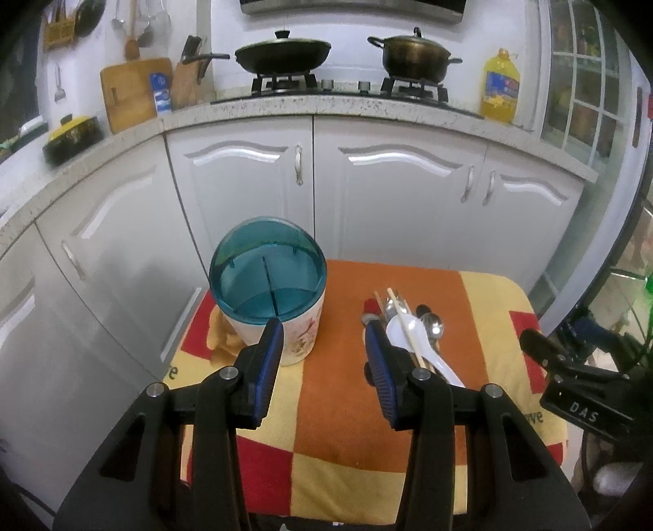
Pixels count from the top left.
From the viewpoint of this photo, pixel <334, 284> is 40.4 cm away.
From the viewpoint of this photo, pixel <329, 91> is 53.1 cm away.
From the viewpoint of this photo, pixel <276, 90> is 67.1 cm away.
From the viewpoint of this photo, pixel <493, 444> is 4.4 cm away.
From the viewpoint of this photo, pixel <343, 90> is 56.2 cm away.
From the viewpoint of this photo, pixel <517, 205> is 56.5 cm away.
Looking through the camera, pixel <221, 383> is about 7.2 cm away.
